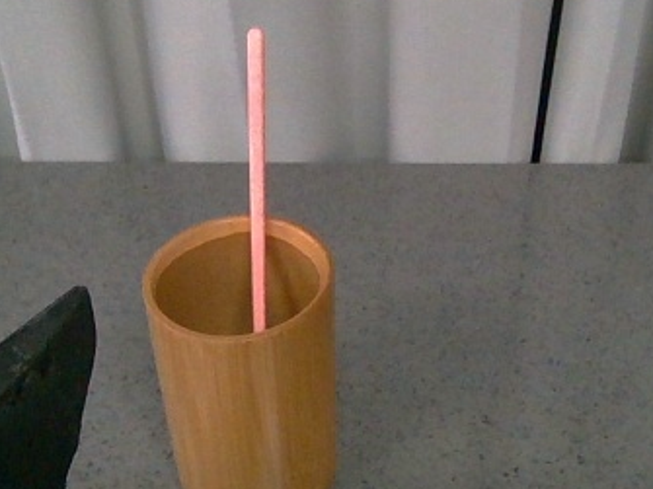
Question: From the camera, how far is the holder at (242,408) (inches)?
Answer: 12.4 in

Question: Left/right offset of the holder with respect to the end effector (inches)?
Answer: Left by 1.8 in

Question: How much approach distance remains between the fingertips and the chopstick (inches)?
Answer: 8.8 in

Question: Give me the side offset to the chopstick, measured from the fingertips. In inches, please.
Answer: Left by 1.8 in

Question: Please tell me if, in the camera image, the end effector must shift up or down to be aimed at the holder.
Answer: Down

